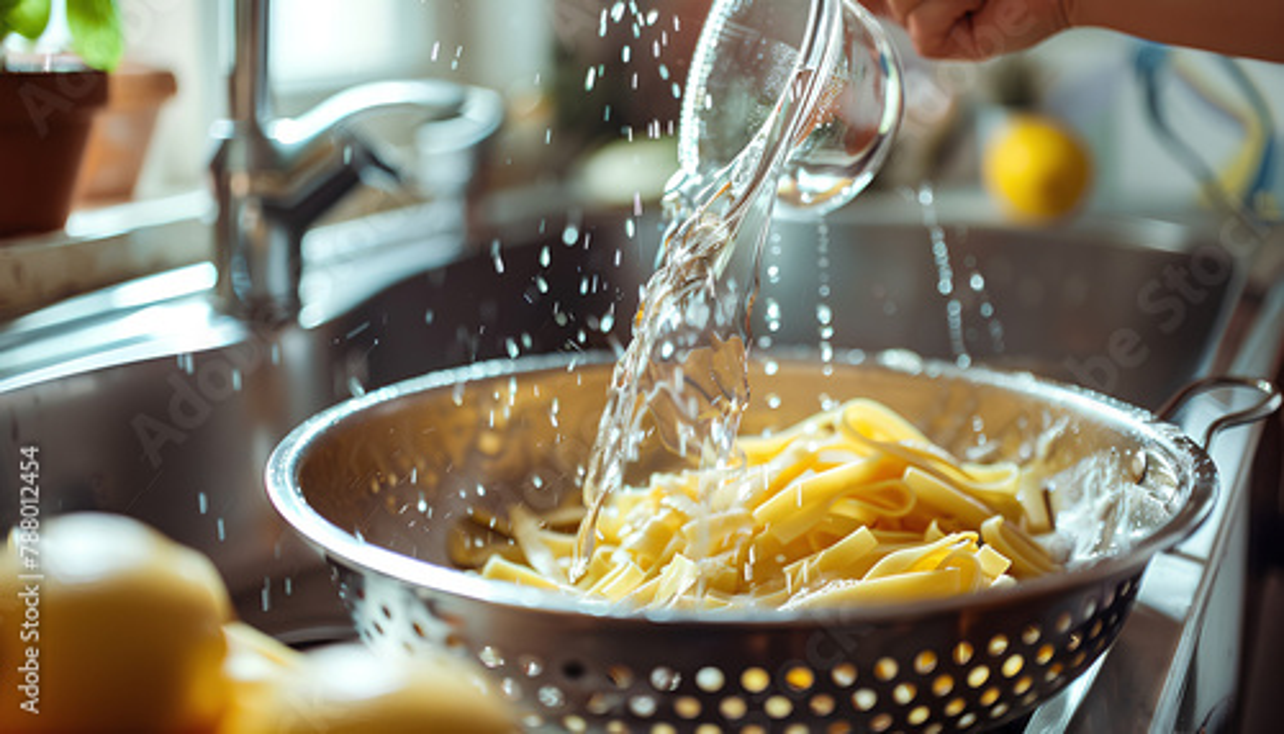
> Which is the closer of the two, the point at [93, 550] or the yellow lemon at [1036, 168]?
The point at [93, 550].
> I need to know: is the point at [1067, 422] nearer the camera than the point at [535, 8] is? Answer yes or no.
Yes
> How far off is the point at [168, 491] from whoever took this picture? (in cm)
Looks like 77 cm.
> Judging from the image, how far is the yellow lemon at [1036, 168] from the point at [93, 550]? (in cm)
Approximately 96 cm.
